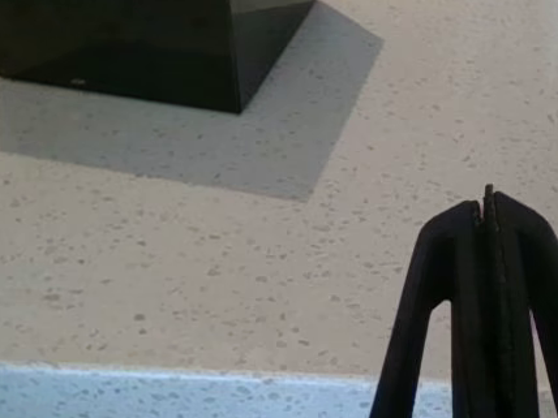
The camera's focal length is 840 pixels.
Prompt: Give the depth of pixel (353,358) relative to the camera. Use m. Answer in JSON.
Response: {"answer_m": 0.286}

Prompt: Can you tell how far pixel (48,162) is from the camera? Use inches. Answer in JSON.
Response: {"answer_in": 15.1}

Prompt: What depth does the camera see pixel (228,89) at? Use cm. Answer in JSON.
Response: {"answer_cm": 39.2}

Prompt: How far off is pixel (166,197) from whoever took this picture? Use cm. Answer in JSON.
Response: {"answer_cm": 35.9}

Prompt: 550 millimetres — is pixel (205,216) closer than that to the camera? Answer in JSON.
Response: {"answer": true}

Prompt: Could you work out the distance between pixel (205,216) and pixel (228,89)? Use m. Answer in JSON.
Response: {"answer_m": 0.073}

